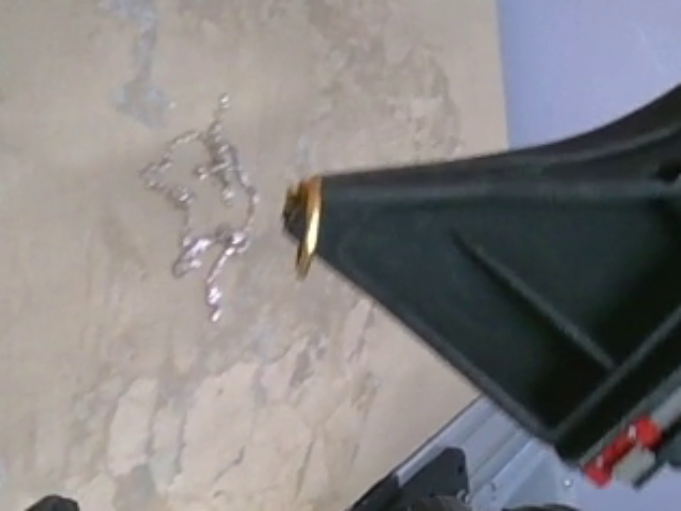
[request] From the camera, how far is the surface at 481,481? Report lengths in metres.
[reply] ~0.658 metres
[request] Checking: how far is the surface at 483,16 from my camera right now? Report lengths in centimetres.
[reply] ~65.7 centimetres
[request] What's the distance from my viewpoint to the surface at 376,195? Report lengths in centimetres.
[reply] ~20.5 centimetres
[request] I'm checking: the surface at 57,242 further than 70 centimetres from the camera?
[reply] nope
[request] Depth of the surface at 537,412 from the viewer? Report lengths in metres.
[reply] ~0.217 metres
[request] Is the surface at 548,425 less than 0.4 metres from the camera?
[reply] yep
